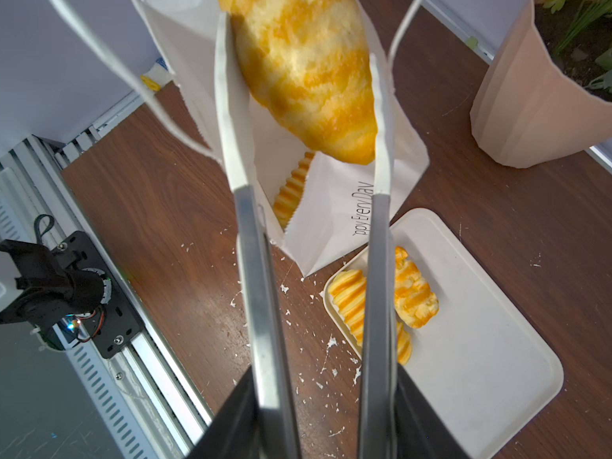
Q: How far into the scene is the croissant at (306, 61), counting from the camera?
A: From the lens, the croissant at (306, 61) is about 111mm away.
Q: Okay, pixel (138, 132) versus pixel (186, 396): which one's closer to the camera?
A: Checking pixel (138, 132) against pixel (186, 396), the one with less depth is pixel (186, 396).
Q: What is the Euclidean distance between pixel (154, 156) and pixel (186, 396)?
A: Between pixel (154, 156) and pixel (186, 396), the distance is 392mm.
